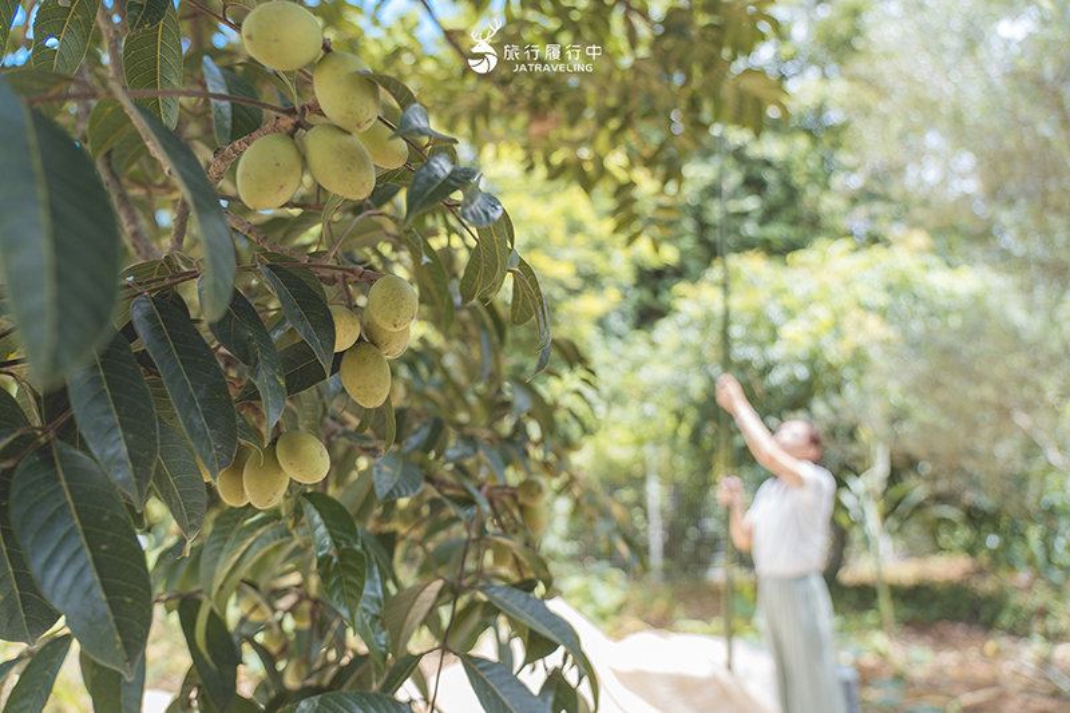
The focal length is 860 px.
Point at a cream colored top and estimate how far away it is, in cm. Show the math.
Pixel: (792, 523)
Edge pixels: (773, 575), (813, 464)
Size in the image = √((813 - 773)² + (575 - 464)²) = 118 px
True size ≈ 43.3 cm
Depth = focal length · true size / size in the image = 860 · 43.3 / 118 = 315.6 cm
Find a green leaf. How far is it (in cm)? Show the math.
Pixel: (83, 553)
Edge pixels: (40, 448), (131, 673)
Size in the image = √((131 - 40)² + (673 - 448)²) = 243 px
True size ≈ 13.0 cm
Depth = focal length · true size / size in the image = 860 · 13.0 / 243 = 46.0 cm
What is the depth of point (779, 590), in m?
3.24
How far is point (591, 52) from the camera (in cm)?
159.0
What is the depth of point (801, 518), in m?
3.13
